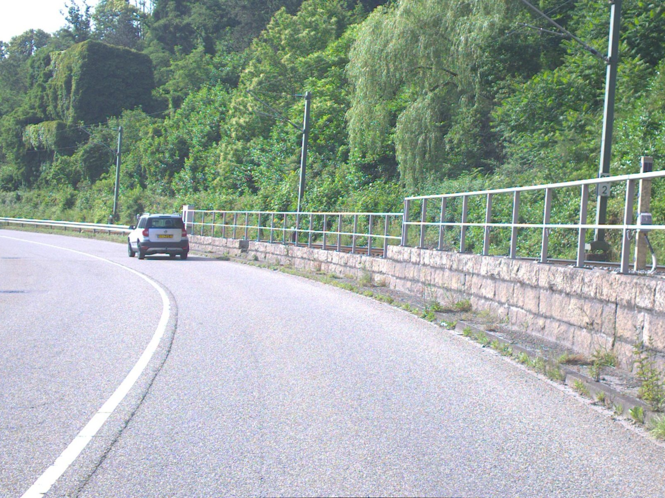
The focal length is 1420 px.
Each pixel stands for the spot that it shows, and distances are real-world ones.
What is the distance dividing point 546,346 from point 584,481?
8.36m

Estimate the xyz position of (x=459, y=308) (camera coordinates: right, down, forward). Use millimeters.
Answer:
(2043, 946, 22897)

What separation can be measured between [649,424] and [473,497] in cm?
331

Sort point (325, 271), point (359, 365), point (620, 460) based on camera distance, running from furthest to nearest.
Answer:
point (325, 271) > point (359, 365) > point (620, 460)

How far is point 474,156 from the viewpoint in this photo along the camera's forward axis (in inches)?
2471

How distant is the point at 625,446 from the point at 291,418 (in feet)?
8.68

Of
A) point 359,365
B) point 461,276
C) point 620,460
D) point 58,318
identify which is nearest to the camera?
point 620,460

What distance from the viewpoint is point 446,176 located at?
55.9 metres

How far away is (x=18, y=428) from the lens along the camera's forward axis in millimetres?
10411

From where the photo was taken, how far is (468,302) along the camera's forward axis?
2298cm

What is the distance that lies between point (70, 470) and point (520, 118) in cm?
4706

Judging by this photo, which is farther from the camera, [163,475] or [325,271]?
[325,271]

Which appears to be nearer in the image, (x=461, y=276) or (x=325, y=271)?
(x=461, y=276)

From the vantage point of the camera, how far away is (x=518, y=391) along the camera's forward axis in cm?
1275

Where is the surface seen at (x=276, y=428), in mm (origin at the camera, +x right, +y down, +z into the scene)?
(-414, 1309, 10467)

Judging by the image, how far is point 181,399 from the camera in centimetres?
1225

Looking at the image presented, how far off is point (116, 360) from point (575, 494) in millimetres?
8544

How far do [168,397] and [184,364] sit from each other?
279 cm

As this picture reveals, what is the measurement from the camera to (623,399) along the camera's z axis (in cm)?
1188

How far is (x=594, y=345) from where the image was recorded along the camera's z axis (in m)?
15.3

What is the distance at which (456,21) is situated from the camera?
62.5 metres

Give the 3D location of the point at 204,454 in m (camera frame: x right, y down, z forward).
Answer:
(-0.83, 1.33, 9.27)

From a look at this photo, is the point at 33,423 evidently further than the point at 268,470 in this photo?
Yes
